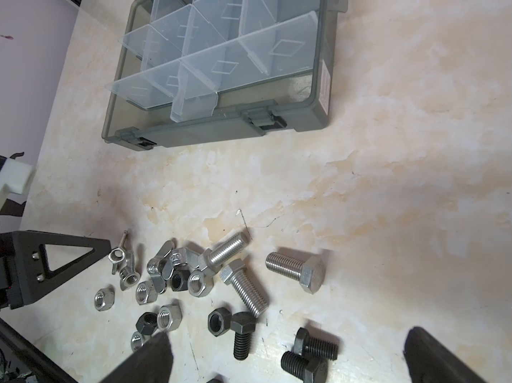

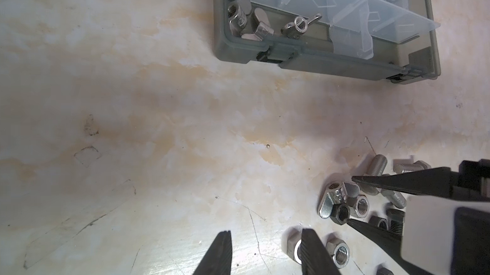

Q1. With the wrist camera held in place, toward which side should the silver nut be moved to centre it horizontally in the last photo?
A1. Left.

